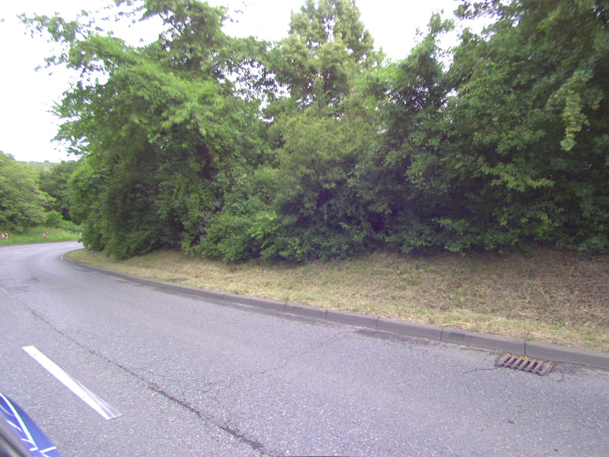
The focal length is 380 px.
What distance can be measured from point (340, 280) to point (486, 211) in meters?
3.35

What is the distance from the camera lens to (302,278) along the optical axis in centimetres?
932

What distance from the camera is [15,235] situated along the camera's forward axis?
167 ft

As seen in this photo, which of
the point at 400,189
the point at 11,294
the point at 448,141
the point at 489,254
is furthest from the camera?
the point at 11,294

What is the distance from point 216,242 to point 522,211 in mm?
9684

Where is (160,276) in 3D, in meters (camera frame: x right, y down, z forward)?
(-4.61, 1.48, 12.36)

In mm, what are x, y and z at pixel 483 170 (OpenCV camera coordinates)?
(3128, -979, 6509)

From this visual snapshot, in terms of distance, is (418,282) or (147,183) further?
(147,183)

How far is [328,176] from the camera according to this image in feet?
28.0

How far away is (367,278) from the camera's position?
8.20 metres

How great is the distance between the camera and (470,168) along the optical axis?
659 centimetres

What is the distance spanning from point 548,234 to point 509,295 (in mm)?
1425

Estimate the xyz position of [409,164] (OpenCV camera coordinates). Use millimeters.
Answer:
(2216, -1309, 7945)

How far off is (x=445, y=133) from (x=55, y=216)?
6751cm

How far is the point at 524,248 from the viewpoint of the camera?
6.91m

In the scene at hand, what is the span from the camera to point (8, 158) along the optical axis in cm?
5152

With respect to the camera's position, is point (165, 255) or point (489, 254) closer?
point (489, 254)

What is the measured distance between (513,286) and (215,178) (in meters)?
10.0

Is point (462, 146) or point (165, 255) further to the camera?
point (165, 255)

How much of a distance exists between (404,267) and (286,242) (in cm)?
407

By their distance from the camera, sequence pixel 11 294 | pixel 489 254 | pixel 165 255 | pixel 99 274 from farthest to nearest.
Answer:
pixel 165 255
pixel 99 274
pixel 11 294
pixel 489 254

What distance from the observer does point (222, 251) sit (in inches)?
480

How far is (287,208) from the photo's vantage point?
11558 mm
